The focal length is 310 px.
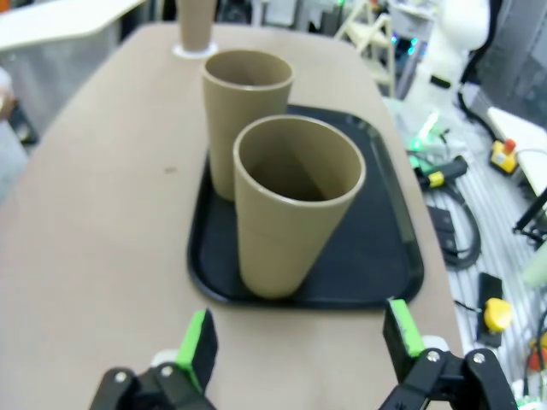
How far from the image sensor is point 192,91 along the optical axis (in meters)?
0.512

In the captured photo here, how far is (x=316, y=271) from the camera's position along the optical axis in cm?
32.2

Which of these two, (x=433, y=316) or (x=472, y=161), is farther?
(x=472, y=161)

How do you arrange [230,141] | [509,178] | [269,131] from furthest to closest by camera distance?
1. [509,178]
2. [230,141]
3. [269,131]

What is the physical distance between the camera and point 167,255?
0.312m

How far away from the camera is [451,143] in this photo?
0.734 m

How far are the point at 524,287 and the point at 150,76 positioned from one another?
2.961 feet

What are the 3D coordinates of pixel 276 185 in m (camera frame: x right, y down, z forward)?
(0.002, -0.021, 0.270)

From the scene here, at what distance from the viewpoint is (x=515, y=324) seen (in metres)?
0.452

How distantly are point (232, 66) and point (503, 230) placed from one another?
0.710 meters

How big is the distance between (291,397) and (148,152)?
351 mm

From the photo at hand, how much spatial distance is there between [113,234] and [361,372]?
29.9cm

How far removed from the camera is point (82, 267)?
286 millimetres

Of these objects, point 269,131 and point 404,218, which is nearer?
point 269,131

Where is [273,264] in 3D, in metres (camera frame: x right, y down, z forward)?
(0.000, 0.041, 0.231)

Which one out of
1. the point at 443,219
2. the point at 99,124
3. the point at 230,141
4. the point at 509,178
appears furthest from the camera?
the point at 509,178

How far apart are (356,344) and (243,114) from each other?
24.0cm

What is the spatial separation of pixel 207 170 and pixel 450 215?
1.701 ft

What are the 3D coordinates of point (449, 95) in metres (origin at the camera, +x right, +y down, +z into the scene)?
(0.438, -0.286, 0.649)

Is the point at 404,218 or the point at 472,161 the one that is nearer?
the point at 404,218

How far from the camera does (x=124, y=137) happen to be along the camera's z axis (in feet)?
1.370

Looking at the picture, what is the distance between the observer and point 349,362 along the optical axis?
0.871 feet

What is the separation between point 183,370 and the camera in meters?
0.090
